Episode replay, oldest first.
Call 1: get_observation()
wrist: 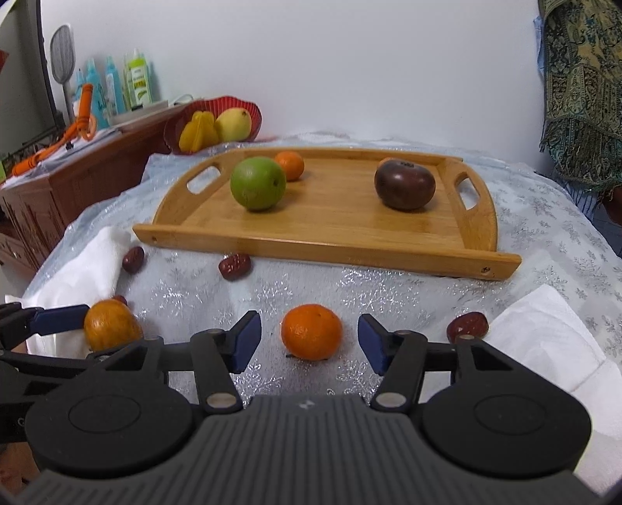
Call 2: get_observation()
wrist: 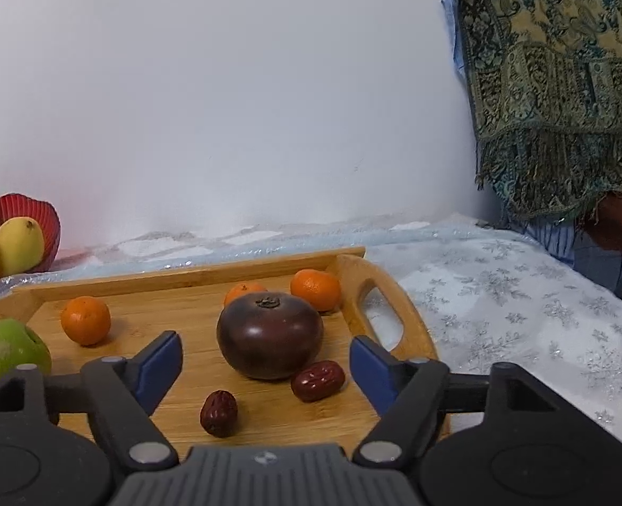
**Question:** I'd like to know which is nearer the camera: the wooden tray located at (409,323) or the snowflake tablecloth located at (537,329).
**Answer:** The wooden tray

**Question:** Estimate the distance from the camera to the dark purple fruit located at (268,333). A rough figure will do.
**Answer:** 9 inches

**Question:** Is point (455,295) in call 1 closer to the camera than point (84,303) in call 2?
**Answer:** Yes

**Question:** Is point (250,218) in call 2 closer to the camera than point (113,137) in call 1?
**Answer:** No

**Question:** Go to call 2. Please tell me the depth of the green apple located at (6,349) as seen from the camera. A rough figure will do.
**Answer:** 7 inches

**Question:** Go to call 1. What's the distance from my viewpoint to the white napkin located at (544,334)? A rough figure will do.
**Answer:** 6 inches

